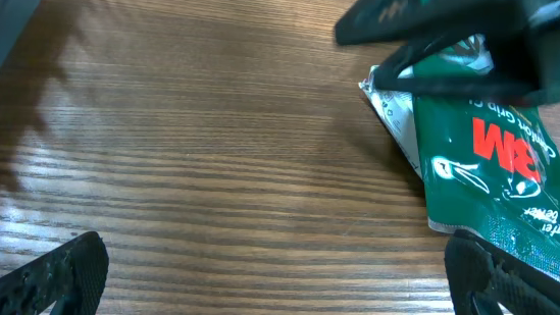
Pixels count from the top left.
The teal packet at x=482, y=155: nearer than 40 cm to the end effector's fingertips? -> yes
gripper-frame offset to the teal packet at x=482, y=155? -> right by 13.0 cm / down by 3.3 cm / forward by 11.0 cm
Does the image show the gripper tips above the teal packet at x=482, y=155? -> no
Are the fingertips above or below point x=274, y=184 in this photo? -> below
